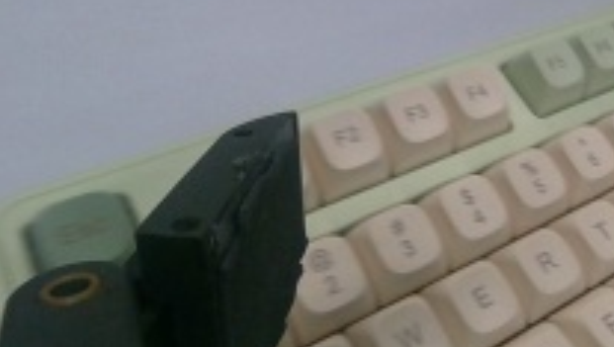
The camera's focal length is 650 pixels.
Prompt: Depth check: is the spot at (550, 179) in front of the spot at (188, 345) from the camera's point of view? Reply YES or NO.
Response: NO

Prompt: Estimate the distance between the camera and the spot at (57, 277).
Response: about 3.0 inches

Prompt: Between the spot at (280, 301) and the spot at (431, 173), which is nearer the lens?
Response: the spot at (280, 301)

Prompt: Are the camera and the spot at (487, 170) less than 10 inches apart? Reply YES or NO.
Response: YES

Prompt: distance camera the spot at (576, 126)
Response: about 6.6 inches

